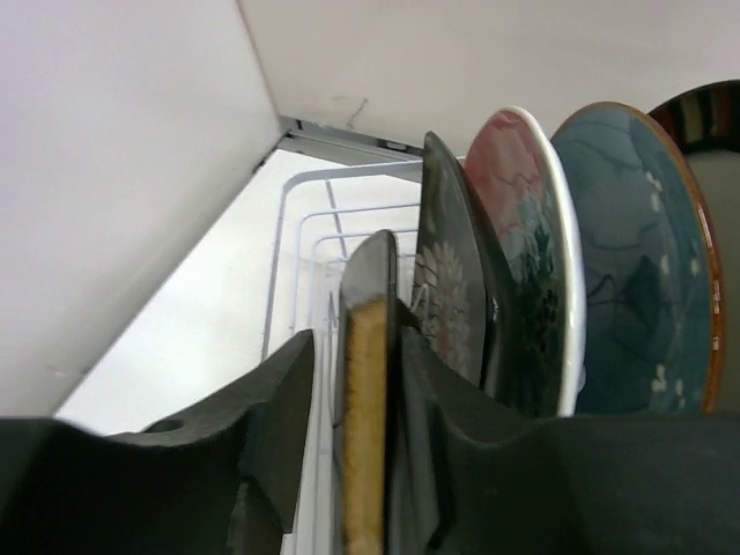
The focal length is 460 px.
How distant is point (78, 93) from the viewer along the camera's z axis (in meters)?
0.359

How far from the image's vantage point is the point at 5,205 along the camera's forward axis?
0.337 meters

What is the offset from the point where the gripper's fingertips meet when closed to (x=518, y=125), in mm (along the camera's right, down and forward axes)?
(76, -94, 70)

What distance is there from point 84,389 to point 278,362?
1.197ft

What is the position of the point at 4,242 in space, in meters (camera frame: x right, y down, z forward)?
(-0.280, -0.029, 0.344)

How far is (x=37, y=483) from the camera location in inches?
1.37

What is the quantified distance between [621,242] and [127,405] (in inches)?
15.13

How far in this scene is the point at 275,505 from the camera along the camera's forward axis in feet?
0.314

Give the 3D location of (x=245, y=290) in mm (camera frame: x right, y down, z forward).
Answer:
(-121, 9, 438)

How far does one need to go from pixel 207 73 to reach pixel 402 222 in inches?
10.01

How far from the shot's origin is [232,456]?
69 mm

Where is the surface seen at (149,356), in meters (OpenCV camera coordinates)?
(-0.198, 0.067, 0.404)

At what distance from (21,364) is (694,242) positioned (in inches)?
19.00

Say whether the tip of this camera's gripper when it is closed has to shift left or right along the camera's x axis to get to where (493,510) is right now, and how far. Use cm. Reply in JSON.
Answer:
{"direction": "right", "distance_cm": 1.8}

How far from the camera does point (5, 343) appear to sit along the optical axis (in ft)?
1.208

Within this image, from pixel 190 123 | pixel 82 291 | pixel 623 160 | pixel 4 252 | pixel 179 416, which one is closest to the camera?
pixel 179 416

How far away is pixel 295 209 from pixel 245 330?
153mm

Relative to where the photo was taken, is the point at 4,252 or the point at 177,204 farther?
the point at 177,204

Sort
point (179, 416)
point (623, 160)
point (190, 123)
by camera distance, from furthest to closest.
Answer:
point (190, 123)
point (623, 160)
point (179, 416)

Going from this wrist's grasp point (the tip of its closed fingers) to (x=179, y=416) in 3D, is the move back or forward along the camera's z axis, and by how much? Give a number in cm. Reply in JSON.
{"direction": "back", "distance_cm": 6.8}

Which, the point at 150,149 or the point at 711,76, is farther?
the point at 150,149

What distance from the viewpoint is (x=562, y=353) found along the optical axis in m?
0.165

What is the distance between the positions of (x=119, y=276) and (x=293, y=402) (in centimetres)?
40.5

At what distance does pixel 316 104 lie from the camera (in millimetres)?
545

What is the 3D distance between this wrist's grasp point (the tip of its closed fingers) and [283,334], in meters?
0.266

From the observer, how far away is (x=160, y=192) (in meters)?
0.461

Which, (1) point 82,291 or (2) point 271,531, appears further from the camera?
(1) point 82,291
